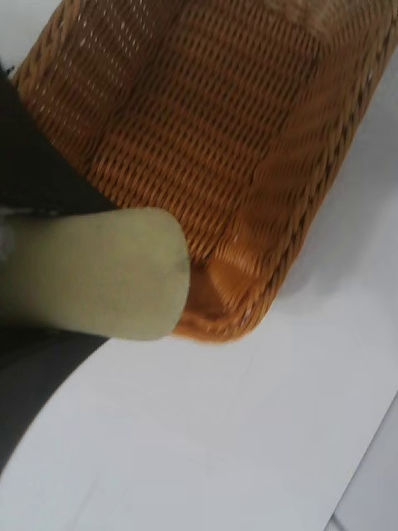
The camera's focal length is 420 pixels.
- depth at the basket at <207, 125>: 12.1 inches.
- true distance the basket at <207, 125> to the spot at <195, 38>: 2.4 inches.
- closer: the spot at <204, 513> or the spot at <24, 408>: The spot at <24, 408>.
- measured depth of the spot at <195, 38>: 11.9 inches.
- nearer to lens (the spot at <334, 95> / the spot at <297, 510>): The spot at <334, 95>.
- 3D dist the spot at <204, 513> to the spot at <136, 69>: 12.6 inches.
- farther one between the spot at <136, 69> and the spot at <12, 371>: The spot at <136, 69>.
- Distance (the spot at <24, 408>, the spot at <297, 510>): 12.3 inches.
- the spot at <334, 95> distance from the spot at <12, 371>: 10.1 inches.
